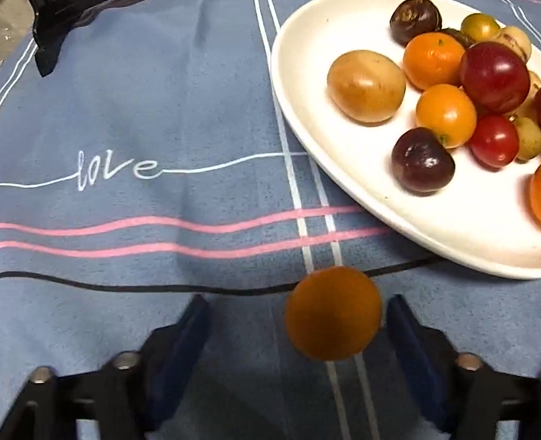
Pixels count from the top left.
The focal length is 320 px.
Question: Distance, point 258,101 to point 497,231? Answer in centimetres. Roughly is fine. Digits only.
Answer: 16

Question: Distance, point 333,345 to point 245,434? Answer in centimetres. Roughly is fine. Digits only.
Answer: 6

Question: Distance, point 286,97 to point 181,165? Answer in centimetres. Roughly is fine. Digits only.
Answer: 7

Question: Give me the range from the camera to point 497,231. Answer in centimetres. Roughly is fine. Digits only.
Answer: 13

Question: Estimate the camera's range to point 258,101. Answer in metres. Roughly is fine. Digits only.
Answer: 0.19

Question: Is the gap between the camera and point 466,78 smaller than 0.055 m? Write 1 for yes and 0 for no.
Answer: 0

